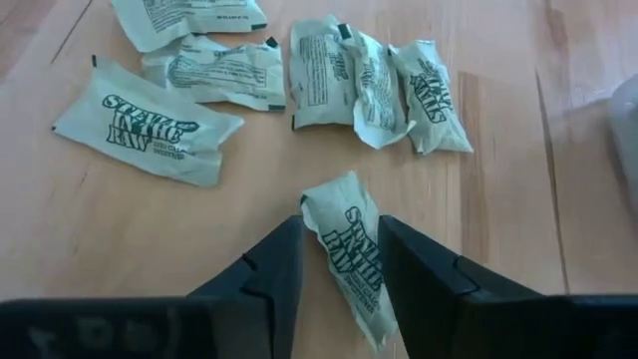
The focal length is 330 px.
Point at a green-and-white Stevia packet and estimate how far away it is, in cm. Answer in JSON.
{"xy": [138, 123], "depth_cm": 10.9}
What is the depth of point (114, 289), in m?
0.096
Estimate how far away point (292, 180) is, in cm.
11.9
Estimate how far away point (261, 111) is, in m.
0.126
